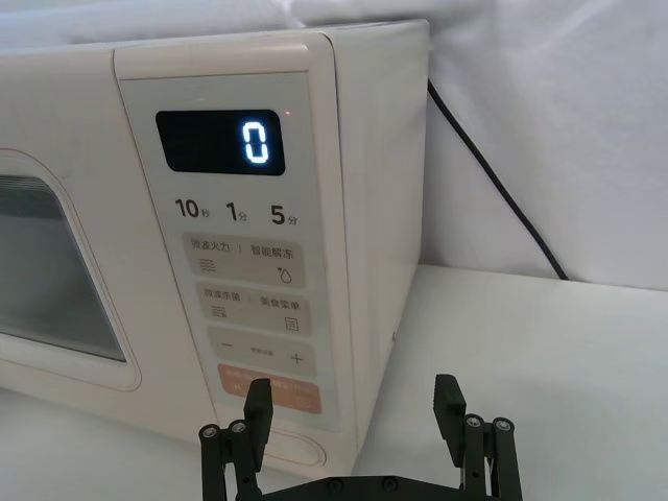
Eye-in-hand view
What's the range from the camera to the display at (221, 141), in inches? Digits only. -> 6
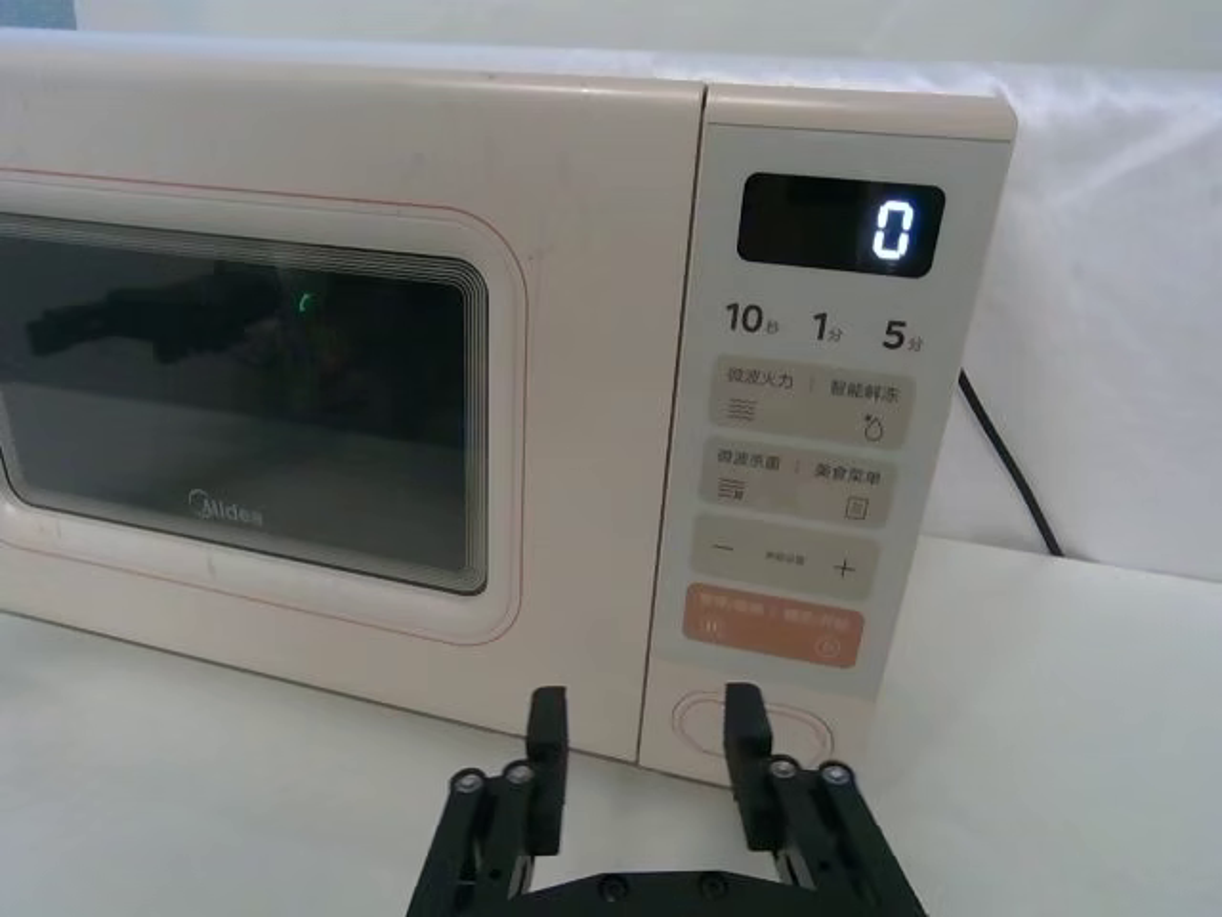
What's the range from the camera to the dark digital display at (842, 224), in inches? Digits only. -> 8
